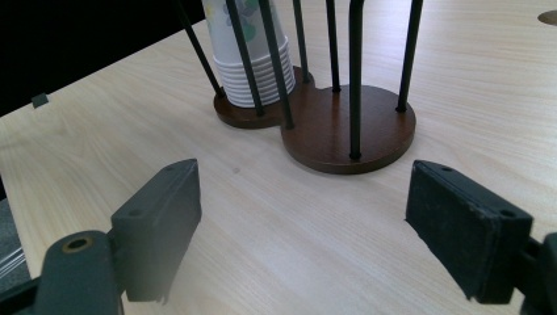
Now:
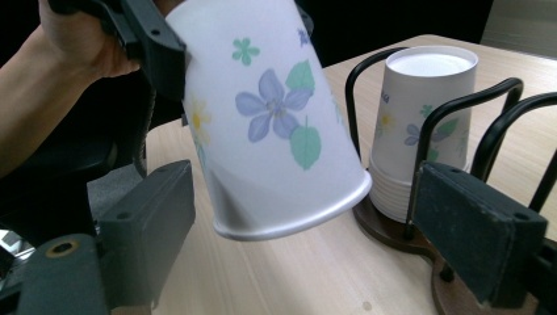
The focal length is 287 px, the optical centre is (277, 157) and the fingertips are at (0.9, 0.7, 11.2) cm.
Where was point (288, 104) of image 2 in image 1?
out of view
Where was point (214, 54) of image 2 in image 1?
out of view
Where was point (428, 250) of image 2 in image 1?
[278, 117]
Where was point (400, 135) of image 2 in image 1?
[221, 19]
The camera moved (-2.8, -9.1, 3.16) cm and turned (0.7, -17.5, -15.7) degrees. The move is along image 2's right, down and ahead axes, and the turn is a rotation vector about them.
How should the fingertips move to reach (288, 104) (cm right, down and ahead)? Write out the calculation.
Match in image 1: out of view, so can't triangulate
Estimated depth ≈ 9.6 cm
Right of the camera = (x - centre x) · depth / focal length = (288 - 277) · 9.6 / 287 = 0.4 cm
Down from the camera = (y - centre y) · depth / focal length = (104 - 157) · 9.6 / 287 = -1.8 cm
From the fingertips = (right, down, depth) - fingertips = (0.4, -1.8, 9.6) - (0.9, 0.7, 11.2) = (-0.5, -2.5, -1.6) cm
Between the fingers? no
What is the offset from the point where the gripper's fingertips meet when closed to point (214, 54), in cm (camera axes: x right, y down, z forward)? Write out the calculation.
Match in image 1: out of view, so can't triangulate
Estimated depth ≈ 9.5 cm
Right of the camera = (x - centre x) · depth / focal length = (214 - 277) · 9.5 / 287 = -2.1 cm
Down from the camera = (y - centre y) · depth / focal length = (54 - 157) · 9.5 / 287 = -3.4 cm
From the fingertips = (right, down, depth) - fingertips = (-2.1, -3.4, 9.5) - (0.9, 0.7, 11.2) = (-3.0, -4.1, -1.7) cm
Between the fingers? no
